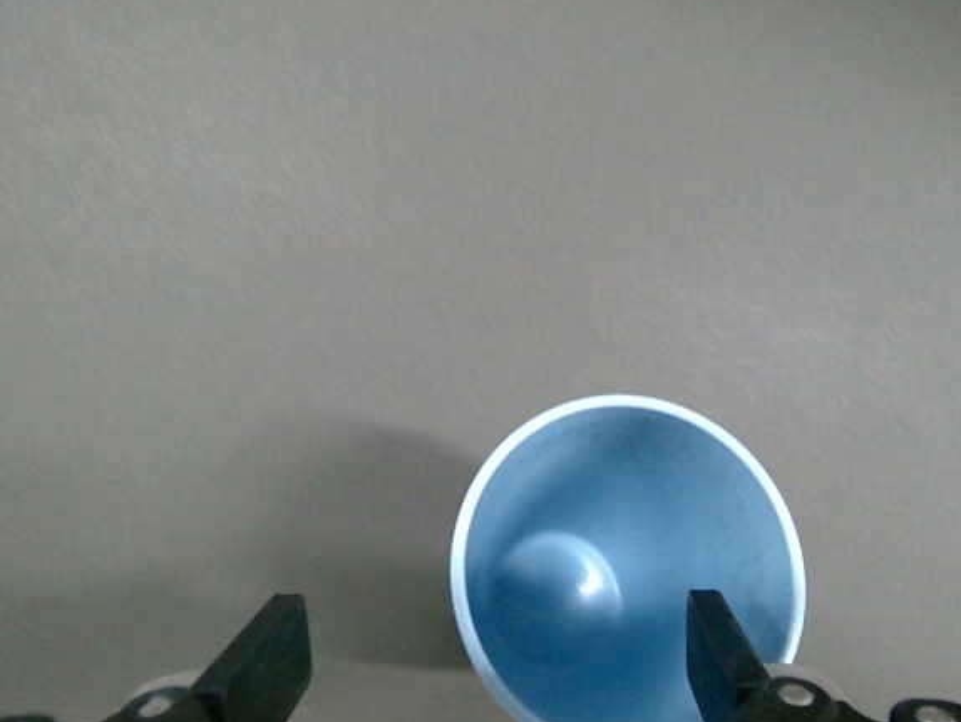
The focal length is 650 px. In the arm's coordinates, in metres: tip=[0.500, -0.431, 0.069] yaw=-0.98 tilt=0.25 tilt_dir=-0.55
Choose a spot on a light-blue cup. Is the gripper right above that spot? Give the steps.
Light-blue cup: at (620, 503)
Spot straight below the gripper: (500, 634)
Offset right in the picture: about 0.042 m
Offset up in the picture: about 0.026 m
Picture right, in the arm's axes = (cos(yaw), sin(yaw)) = (cos(-0.98), sin(-0.98)) = (0.557, -0.830)
Picture up, in the arm's axes = (-sin(yaw), cos(yaw)) = (0.830, 0.557)
Move = offset right * picture right + offset up * picture up = 0.042 * (0.557, -0.830) + 0.026 * (0.830, 0.557) = (0.045, -0.020) m
Goal = tip + move = (0.500, -0.431) + (0.045, -0.020) = (0.545, -0.451) m
Length of the move = sqrt(0.045^2 + (-0.020)^2) = 0.049 m
Lined up (within 0.02 m)? 0.049 >= 0.02, so no
